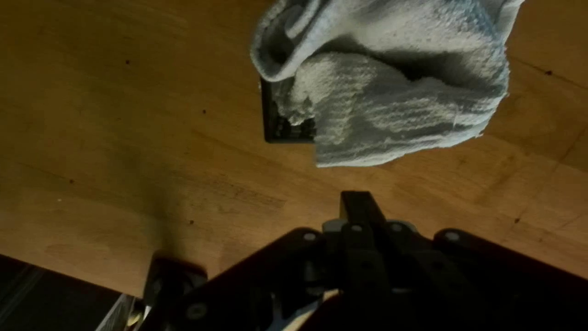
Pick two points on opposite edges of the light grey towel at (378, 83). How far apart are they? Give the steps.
Physical size ≈ 13.5 cm
Opposite edges: (274, 83), (507, 83)
Size in pixels = 507 − 274 = 233 px
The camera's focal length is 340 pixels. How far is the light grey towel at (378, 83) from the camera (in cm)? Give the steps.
Depth = focal length × physical size / size in pixels = 340 × 13.5 / 233 = 19.7 cm
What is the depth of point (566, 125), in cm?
35.3
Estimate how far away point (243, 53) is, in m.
0.346
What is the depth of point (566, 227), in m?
0.399
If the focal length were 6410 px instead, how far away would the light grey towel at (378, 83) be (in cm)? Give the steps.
Depth = focal length × physical size / size in pixels = 6410 × 13.5 / 233 = 371.4 cm
